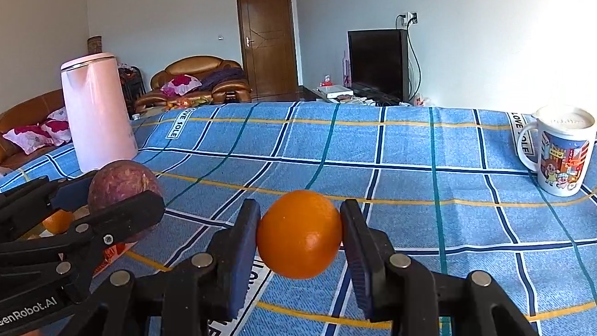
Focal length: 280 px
Query: How much is the width of the orange at (300,230), in millimeters? Leave out the unit.
Result: 34
Query: Depth of the tall pale pink kettle from the viewer, in millimeters? Leave out the unit.
Result: 420
Query: Say the depth of the orange at (300,230). I need it in millimeters. Leave out the unit.
Result: 103
Query: I'd like to know the distance between the tall pale pink kettle at (101,130) and the orange at (300,230). I need it in millimeters. Leave out the unit.
Result: 482
